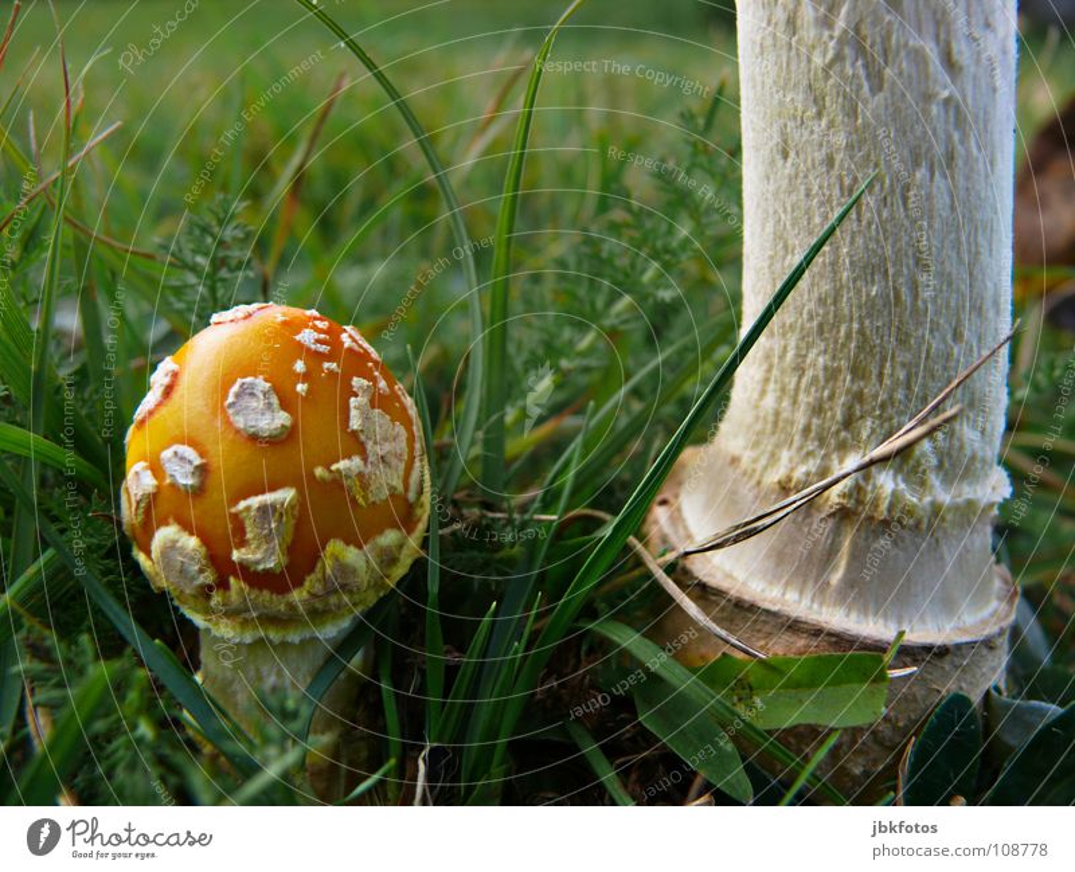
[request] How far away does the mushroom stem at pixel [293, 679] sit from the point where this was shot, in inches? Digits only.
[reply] 5.5
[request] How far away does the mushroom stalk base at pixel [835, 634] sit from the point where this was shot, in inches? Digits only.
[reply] 5.4
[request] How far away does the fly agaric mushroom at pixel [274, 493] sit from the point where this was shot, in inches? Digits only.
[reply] 5.0
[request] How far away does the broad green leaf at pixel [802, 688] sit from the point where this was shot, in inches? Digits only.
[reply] 5.3
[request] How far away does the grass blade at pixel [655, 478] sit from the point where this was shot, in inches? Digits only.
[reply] 5.2
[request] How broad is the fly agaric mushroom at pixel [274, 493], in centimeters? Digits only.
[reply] 3.1
